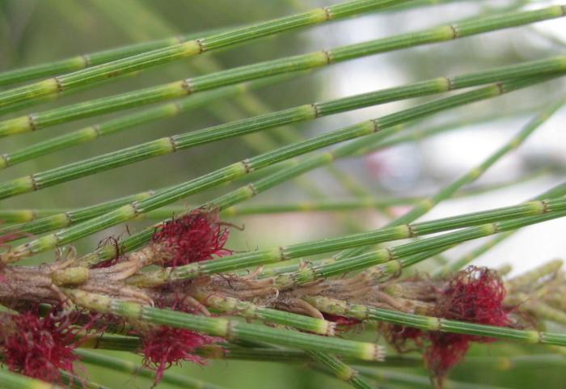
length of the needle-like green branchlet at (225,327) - 16 mm
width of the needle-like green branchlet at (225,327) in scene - 1 mm
